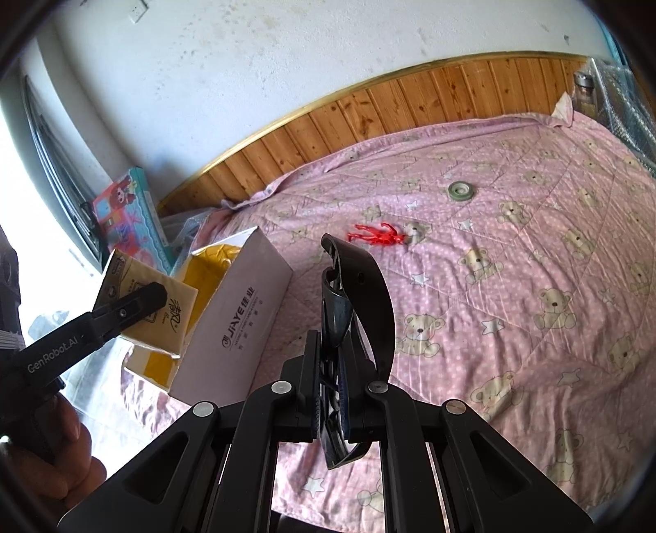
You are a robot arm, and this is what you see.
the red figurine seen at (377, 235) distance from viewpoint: 17 in.
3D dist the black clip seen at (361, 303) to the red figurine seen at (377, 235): 14 in.
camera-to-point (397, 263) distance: 15 in.
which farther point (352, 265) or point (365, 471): Point (365, 471).
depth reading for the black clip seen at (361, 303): 4 in.
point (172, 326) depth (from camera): 6 in.
